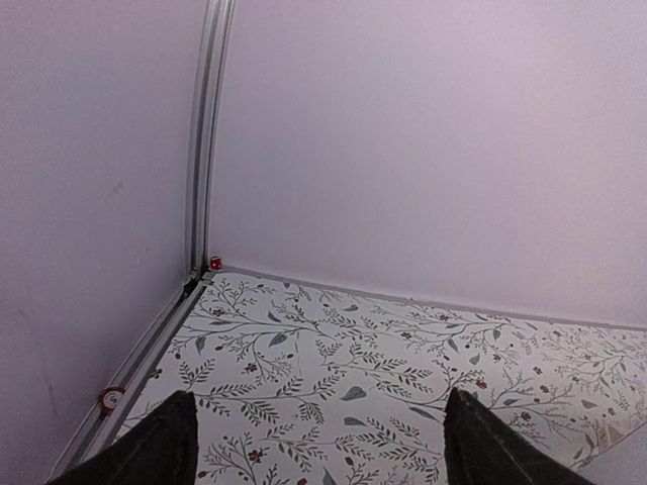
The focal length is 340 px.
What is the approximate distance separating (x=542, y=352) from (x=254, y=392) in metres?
0.445

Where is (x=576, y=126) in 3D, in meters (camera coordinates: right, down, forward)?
(0.428, -0.185, 0.444)

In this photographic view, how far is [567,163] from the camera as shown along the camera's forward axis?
469mm

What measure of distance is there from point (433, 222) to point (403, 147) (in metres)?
0.130

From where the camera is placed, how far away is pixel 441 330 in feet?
1.582

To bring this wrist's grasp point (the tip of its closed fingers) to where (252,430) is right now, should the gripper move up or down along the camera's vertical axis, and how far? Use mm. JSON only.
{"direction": "down", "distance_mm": 129}

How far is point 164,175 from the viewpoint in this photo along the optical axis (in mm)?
420

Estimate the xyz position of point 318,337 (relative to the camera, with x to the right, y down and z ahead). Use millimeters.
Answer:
(-2, 128, 429)

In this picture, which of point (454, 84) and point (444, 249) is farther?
point (444, 249)

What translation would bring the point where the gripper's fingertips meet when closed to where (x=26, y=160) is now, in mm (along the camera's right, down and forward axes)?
(-215, -109, 90)

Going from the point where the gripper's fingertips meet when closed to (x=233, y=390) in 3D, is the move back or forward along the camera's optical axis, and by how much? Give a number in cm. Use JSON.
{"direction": "forward", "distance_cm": 23.3}

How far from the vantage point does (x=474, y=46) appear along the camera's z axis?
1.377 ft

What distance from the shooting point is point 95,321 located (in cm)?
30.6

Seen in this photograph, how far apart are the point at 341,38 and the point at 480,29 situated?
21.1cm

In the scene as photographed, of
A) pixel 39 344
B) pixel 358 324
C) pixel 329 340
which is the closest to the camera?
pixel 39 344

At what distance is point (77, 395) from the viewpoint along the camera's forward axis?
272 millimetres

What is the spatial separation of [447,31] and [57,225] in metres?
0.531

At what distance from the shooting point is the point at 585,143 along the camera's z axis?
1.485ft

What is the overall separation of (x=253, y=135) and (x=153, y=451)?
18.88 inches

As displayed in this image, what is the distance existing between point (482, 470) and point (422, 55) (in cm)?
49.8

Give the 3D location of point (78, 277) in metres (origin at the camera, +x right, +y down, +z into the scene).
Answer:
(-0.230, 0.038, 0.272)

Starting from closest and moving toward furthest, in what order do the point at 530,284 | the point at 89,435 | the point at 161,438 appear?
the point at 161,438 < the point at 89,435 < the point at 530,284

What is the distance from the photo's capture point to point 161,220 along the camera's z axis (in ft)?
1.437

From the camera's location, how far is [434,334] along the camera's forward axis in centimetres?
47.0

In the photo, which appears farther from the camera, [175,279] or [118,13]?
[175,279]

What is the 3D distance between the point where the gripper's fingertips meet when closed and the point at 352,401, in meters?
0.276

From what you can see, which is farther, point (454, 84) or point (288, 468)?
point (454, 84)
